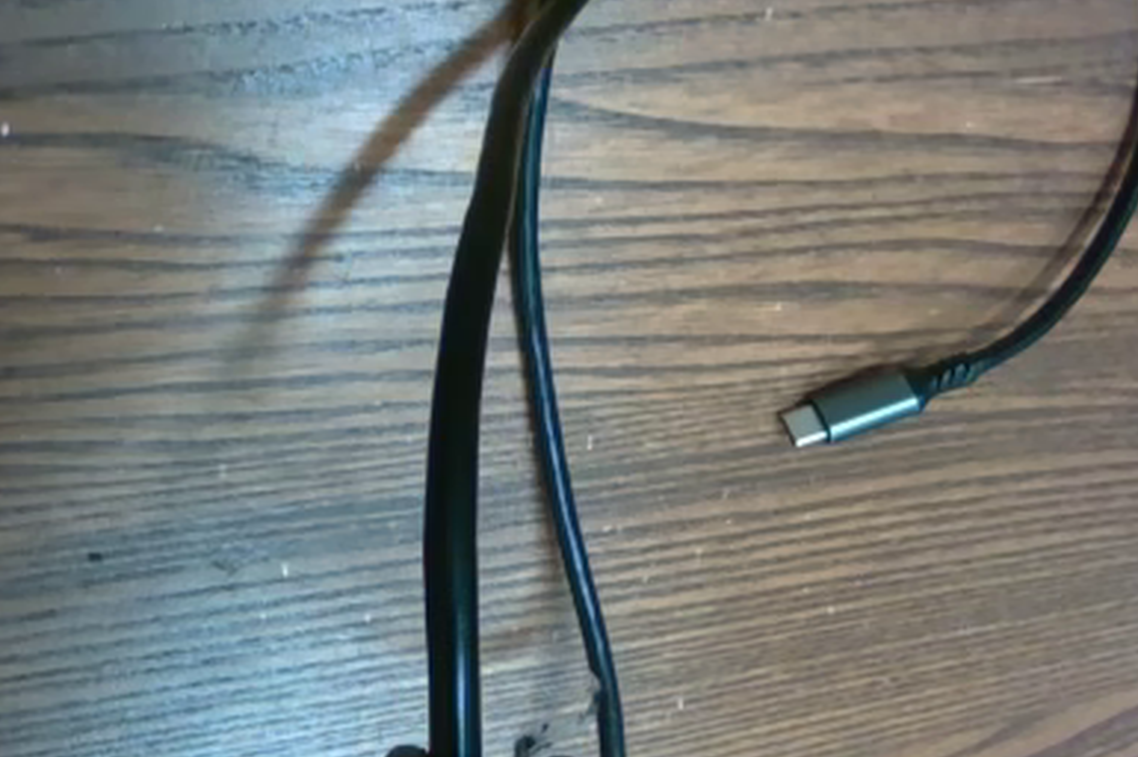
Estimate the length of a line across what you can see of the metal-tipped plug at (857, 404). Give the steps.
Real size ~ 3.0 cm
Endpoints: (787, 430), (912, 385)
Size in pixels = sqrt((912 - 787)**2 + (430 - 385)**2) = 133 px
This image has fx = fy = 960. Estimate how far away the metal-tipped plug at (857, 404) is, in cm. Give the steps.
Depth = focal length * real size / size in pixels = 960 * 3.0 / 133 = 21.7 cm
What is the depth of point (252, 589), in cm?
18.1
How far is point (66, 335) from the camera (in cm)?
15.9
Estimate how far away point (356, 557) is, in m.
0.186
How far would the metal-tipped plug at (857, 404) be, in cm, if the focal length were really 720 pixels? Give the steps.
Depth = focal length * real size / size in pixels = 720 * 3.0 / 133 = 16.2 cm
